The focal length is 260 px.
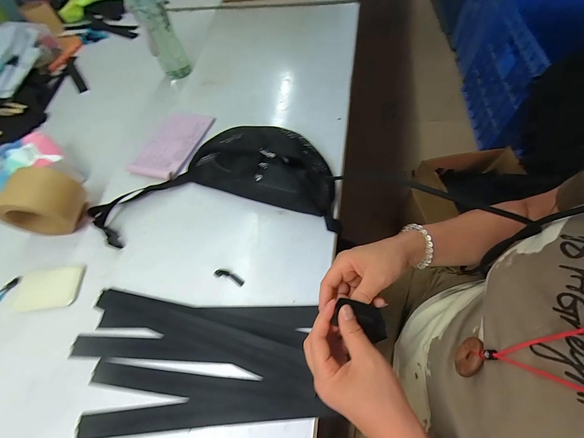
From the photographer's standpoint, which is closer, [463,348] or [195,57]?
[463,348]

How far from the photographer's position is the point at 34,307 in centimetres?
41.3

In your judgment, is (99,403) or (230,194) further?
(230,194)

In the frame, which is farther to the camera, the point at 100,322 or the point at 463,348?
the point at 100,322

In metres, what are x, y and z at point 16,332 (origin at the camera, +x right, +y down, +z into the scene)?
(-0.418, 0.172, 0.399)

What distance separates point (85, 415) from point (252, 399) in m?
0.22

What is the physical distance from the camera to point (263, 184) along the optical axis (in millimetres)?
436

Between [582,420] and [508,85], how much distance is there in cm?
164.8

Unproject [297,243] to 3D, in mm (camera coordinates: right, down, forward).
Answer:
(9, 42, 442)

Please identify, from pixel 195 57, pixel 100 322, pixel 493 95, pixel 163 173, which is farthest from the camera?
pixel 493 95

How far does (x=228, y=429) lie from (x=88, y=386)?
0.664 feet

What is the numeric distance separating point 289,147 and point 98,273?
38.3 centimetres

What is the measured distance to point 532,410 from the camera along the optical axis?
18.1 centimetres

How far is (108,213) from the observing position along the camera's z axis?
19.11 inches

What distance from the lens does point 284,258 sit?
43.4cm

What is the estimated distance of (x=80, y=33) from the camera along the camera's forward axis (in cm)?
83.8

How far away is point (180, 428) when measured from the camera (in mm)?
324

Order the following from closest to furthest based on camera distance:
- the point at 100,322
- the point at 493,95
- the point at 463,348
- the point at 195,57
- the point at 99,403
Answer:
the point at 463,348 < the point at 99,403 < the point at 100,322 < the point at 195,57 < the point at 493,95

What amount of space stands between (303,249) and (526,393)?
0.977 ft

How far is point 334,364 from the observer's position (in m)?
0.26

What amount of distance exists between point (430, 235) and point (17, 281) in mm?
651

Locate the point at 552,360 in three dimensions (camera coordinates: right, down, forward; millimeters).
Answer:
(181, 98, 182)

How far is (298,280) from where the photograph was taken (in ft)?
1.34
